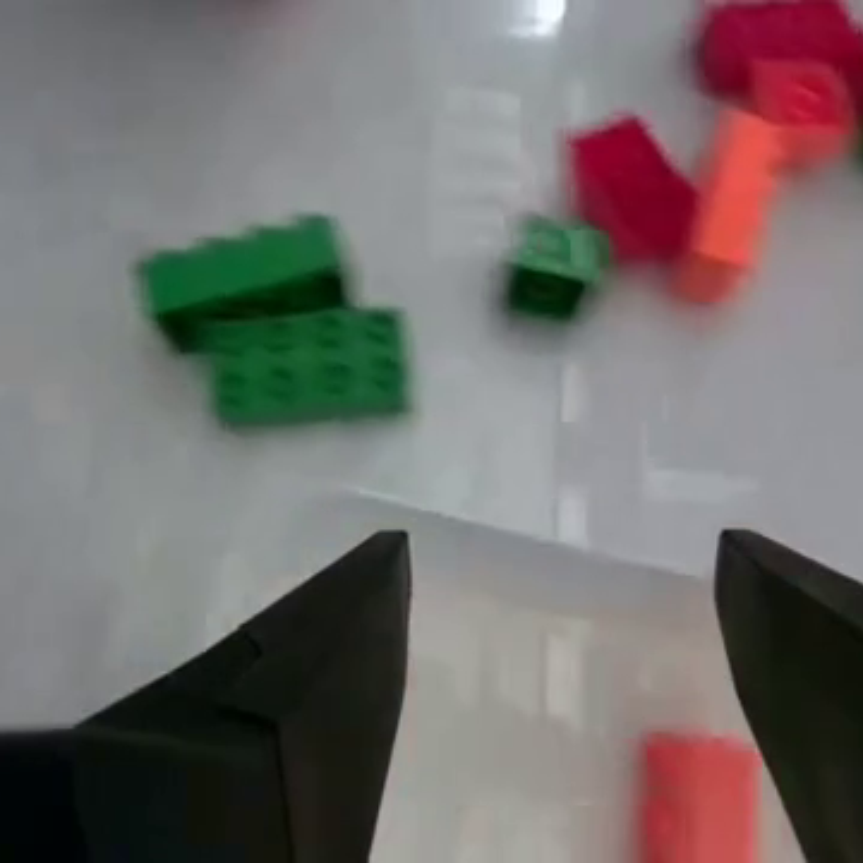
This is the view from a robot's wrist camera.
width across the green brick seen at <559, 262> (millimeters) ... 30
estimated width of the orange brick seen at <799, 87> (millimeters) ... 38
the green brick seen at <559, 262> depth from viewpoint (millimeters) ... 261
depth of the orange brick seen at <799, 87> (millimeters) ... 307
the green block seen at <305, 367> depth value (millimeters) ... 251
the green block seen at <305, 367> major axis length (millimeters) ... 61
